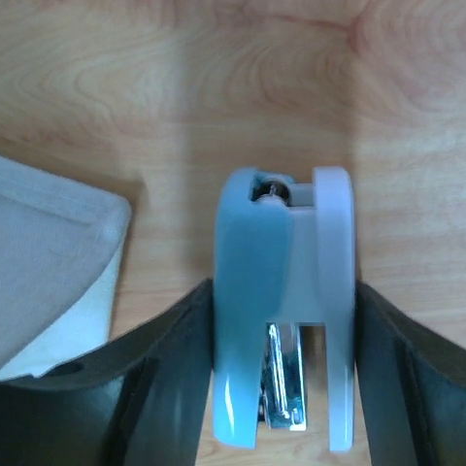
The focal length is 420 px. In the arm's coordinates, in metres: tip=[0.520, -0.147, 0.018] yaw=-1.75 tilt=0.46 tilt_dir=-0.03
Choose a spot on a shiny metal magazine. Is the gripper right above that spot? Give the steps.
Shiny metal magazine: pixel (284, 383)
Going straight down, the gripper lands at: (284, 286)
Error right in the picture ≈ 0.002 m
Error up in the picture ≈ -0.024 m
Picture right, in the arm's axes = (cos(yaw), sin(yaw)) = (cos(-1.75), sin(-1.75)) = (-0.178, -0.984)
Picture up, in the arm's axes = (-sin(yaw), cos(yaw)) = (0.984, -0.178)
Move = error right × picture right + error up × picture up = 0.002 × (-0.178, -0.984) + (-0.024) × (0.984, -0.178) = (-0.024, 0.002) m
New position = tip + move = (0.520, -0.147) + (-0.024, 0.002) = (0.496, -0.145) m
Distance to move = √((-0.024)² + 0.002²) = 0.024 m
Lined up (within 0.02 m)? 0.024 ≥ 0.02, so no
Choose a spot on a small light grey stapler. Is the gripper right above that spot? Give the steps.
Small light grey stapler: pixel (282, 263)
Going straight down, the gripper lands at: (284, 286)
Error right in the picture ≈ 0.001 m
Error up in the picture ≈ 0.022 m
Picture right, in the arm's axes = (cos(yaw), sin(yaw)) = (cos(-1.75), sin(-1.75)) = (-0.178, -0.984)
Picture up, in the arm's axes = (-sin(yaw), cos(yaw)) = (0.984, -0.178)
Move = error right × picture right + error up × picture up = 0.001 × (-0.178, -0.984) + 0.022 × (0.984, -0.178) = (0.021, -0.005) m
New position = tip + move = (0.520, -0.147) + (0.021, -0.005) = (0.541, -0.152) m
Distance to move = √(0.021² + (-0.005)²) = 0.022 m
Lined up (within 0.02 m)? 0.022 ≥ 0.02, so no
